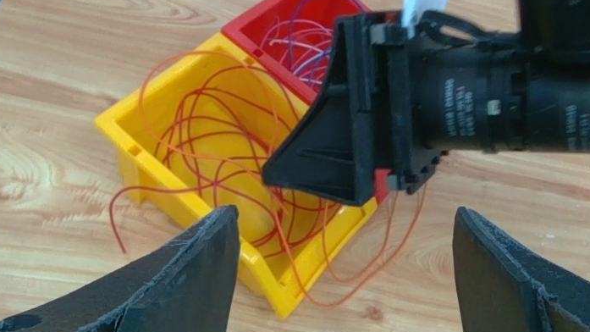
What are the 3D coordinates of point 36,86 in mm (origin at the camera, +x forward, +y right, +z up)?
(460, -206, 64)

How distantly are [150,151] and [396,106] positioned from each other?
216 mm

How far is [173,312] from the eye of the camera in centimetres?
9.6

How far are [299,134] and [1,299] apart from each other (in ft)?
0.765

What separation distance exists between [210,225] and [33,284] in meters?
0.314

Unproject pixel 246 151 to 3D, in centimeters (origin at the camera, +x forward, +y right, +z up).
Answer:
(47.2, -4.0, 1.3)

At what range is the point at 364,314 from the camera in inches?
16.90

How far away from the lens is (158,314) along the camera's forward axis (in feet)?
0.291

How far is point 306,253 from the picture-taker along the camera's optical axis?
1.286 ft

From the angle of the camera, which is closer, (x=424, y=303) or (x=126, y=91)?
(x=424, y=303)

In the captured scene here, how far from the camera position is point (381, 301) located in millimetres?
437

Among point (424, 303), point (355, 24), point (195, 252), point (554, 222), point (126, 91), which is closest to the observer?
point (195, 252)

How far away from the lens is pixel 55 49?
47.9 cm

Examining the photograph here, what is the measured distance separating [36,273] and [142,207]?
83 mm

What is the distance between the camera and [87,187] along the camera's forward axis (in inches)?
16.96

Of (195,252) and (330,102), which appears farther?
(330,102)

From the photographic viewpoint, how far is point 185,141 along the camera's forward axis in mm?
460

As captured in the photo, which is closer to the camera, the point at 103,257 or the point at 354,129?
the point at 354,129

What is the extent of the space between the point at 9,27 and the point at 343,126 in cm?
33.6

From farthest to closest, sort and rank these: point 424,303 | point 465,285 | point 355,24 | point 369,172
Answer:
point 424,303 > point 369,172 > point 355,24 > point 465,285

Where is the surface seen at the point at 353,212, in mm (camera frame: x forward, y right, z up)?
(425, 46, -36)

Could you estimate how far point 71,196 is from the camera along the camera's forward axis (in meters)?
0.425

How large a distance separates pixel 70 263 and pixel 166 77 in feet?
0.482
